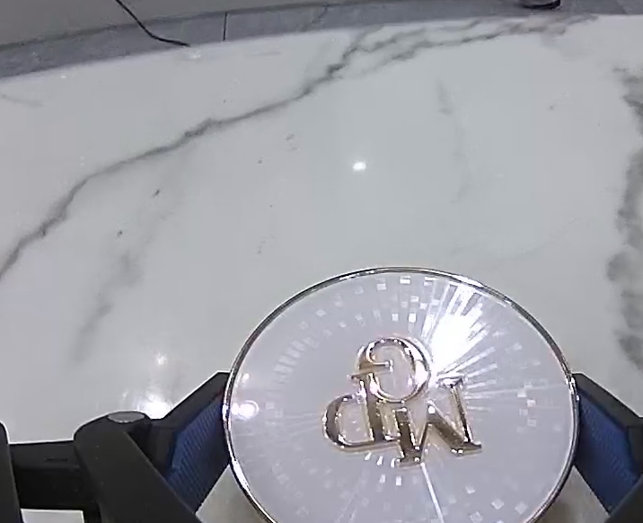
Quick one: the round compact near (x=401, y=418) nearer the lens than the point at (x=20, y=245)?
Answer:
Yes.
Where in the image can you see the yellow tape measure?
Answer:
Yellow tape measure not found.
Distance of the point at (x=471, y=429) from the lens (millimetres)?
Answer:
123 millimetres.
please estimate depth for the point at (x=16, y=65)
(in millimetres)
Answer:
1148 millimetres.
